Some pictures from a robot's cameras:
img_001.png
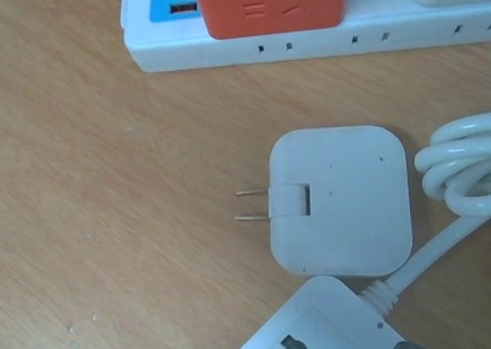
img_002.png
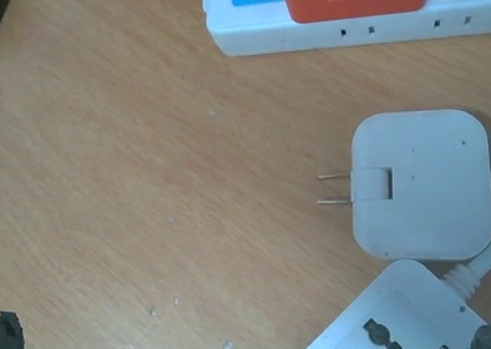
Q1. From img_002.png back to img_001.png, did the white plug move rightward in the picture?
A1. No

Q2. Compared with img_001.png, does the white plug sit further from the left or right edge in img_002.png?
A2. Left

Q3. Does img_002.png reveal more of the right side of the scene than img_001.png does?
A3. No

